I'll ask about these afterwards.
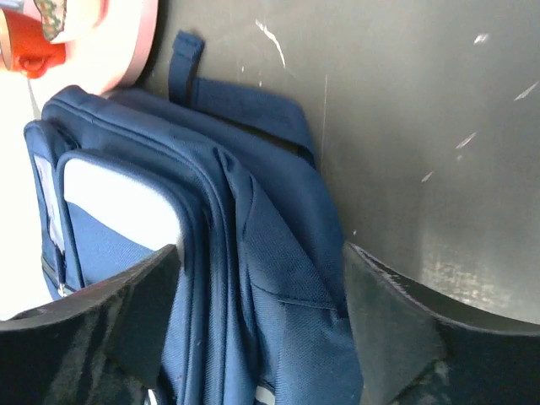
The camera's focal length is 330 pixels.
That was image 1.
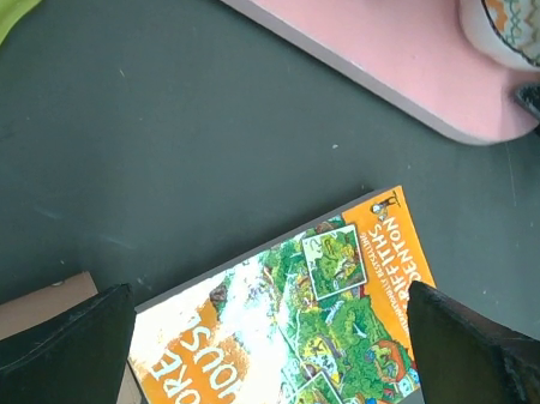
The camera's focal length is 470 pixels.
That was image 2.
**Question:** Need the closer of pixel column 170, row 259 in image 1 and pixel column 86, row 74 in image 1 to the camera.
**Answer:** pixel column 170, row 259 in image 1

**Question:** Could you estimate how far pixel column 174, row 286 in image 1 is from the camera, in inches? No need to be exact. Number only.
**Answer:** 4

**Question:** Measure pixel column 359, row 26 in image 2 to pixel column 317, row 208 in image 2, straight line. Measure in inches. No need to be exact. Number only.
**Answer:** 5

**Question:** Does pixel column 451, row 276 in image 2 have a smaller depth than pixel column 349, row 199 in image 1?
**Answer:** no

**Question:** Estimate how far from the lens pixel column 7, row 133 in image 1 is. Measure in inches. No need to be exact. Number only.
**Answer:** 26

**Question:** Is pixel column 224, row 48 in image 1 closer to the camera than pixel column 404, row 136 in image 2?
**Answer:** yes

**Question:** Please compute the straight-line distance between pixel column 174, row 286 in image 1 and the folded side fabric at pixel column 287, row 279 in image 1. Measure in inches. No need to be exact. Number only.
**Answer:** 2

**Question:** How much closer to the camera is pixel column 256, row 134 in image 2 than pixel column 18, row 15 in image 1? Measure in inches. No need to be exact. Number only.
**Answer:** 2

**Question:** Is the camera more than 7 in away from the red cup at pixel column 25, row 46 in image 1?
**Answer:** yes

